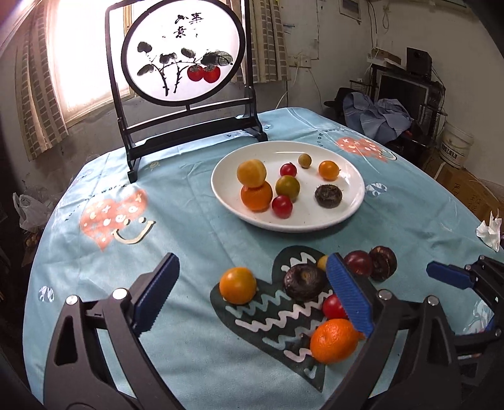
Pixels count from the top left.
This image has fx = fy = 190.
Is the small yellow fruit at [251, 172] wider than 8.1 cm across?
A) No
B) Yes
A)

Direction check: does moving the small yellow fruit at [251, 172] to the yellow-orange tomato at [328, 168] mean going left or right in the image?
A) left
B) right
B)

To reach the yellow-orange tomato at [328, 168], does the orange at [237, 285] need to go left or right, judging by the image?
A) right
B) left
A)

Which way does the yellow-orange tomato at [328, 168] need to move relative to the camera to reach the orange at [237, 285], farther or closer?
A) farther
B) closer
B)

Against the orange at [237, 285], is the white plate at [308, 217] farther from or nearer to the camera? Pick farther or closer.
A) closer
B) farther
B)

